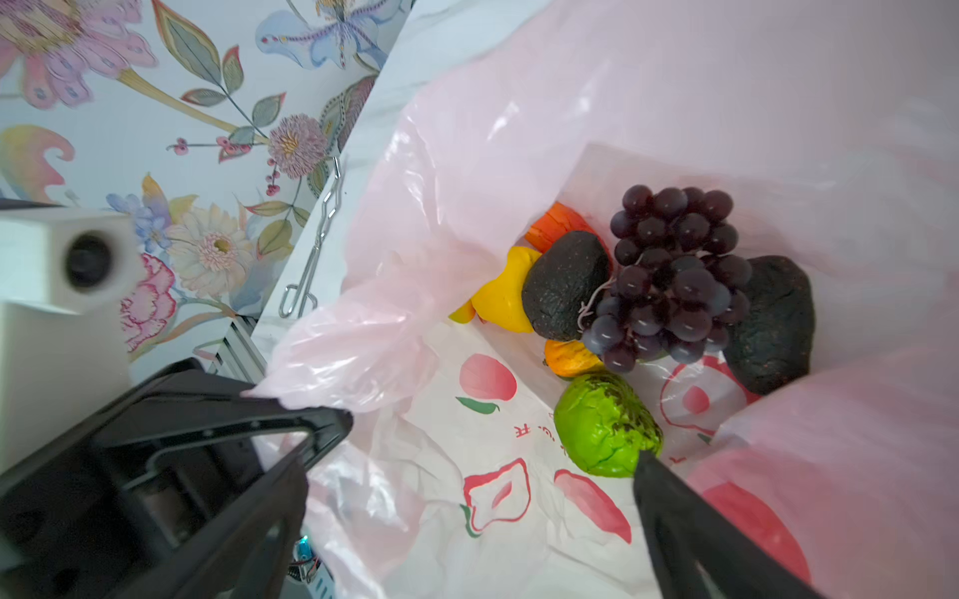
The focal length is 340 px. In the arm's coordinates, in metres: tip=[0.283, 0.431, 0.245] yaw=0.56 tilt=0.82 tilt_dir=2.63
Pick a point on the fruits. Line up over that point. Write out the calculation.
Fruits: pixel (648, 311)
Spot straight below the gripper: (577, 415)
Error right in the image ≈ 0.052 m
Error up in the image ≈ 0.060 m
Image right, in the arm's axes = (cos(yaw), sin(yaw)) = (cos(0.56), sin(0.56)) = (0.847, 0.531)
Image up, in the arm's axes = (-sin(yaw), cos(yaw)) = (-0.531, 0.847)
Move = error right * image right + error up * image up = 0.052 * (0.847, 0.531) + 0.060 * (-0.531, 0.847) = (0.012, 0.078) m
Goal = tip + move = (0.283, 0.431) + (0.012, 0.078) = (0.295, 0.509) m
Distance to move = sqrt(0.012^2 + 0.078^2) = 0.079 m
Lined up before moving (within 0.02 m)? 0.079 >= 0.02, so no
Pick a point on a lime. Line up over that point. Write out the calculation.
Lime: pixel (605, 425)
Spot straight below the gripper: (577, 415)
Error right in the image ≈ 0.019 m
Error up in the image ≈ -0.004 m
Image right, in the arm's axes = (cos(yaw), sin(yaw)) = (cos(0.56), sin(0.56)) = (0.847, 0.531)
Image up, in the arm's axes = (-sin(yaw), cos(yaw)) = (-0.531, 0.847)
Move = error right * image right + error up * image up = 0.019 * (0.847, 0.531) + (-0.004) * (-0.531, 0.847) = (0.018, 0.007) m
Goal = tip + move = (0.283, 0.431) + (0.018, 0.007) = (0.301, 0.438) m
Distance to move = sqrt(0.018^2 + 0.007^2) = 0.019 m
Lined up before moving (within 0.02 m)? 0.019 < 0.02, so yes
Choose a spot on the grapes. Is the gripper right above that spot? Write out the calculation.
Grapes: pixel (670, 275)
Spot straight below the gripper: (577, 415)
Error right in the image ≈ 0.065 m
Error up in the image ≈ 0.079 m
Image right, in the arm's axes = (cos(yaw), sin(yaw)) = (cos(0.56), sin(0.56)) = (0.847, 0.531)
Image up, in the arm's axes = (-sin(yaw), cos(yaw)) = (-0.531, 0.847)
Move = error right * image right + error up * image up = 0.065 * (0.847, 0.531) + 0.079 * (-0.531, 0.847) = (0.013, 0.101) m
Goal = tip + move = (0.283, 0.431) + (0.013, 0.101) = (0.296, 0.532) m
Distance to move = sqrt(0.013^2 + 0.101^2) = 0.102 m
Lined up (within 0.02 m)? 0.102 >= 0.02, so no
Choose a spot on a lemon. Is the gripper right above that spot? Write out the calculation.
Lemon: pixel (503, 298)
Spot straight below the gripper: (577, 415)
Error right in the image ≈ -0.052 m
Error up in the image ≈ 0.083 m
Image right, in the arm's axes = (cos(yaw), sin(yaw)) = (cos(0.56), sin(0.56)) = (0.847, 0.531)
Image up, in the arm's axes = (-sin(yaw), cos(yaw)) = (-0.531, 0.847)
Move = error right * image right + error up * image up = -0.052 * (0.847, 0.531) + 0.083 * (-0.531, 0.847) = (-0.088, 0.043) m
Goal = tip + move = (0.283, 0.431) + (-0.088, 0.043) = (0.195, 0.474) m
Distance to move = sqrt((-0.088)^2 + 0.043^2) = 0.098 m
Lined up (within 0.02 m)? 0.098 >= 0.02, so no
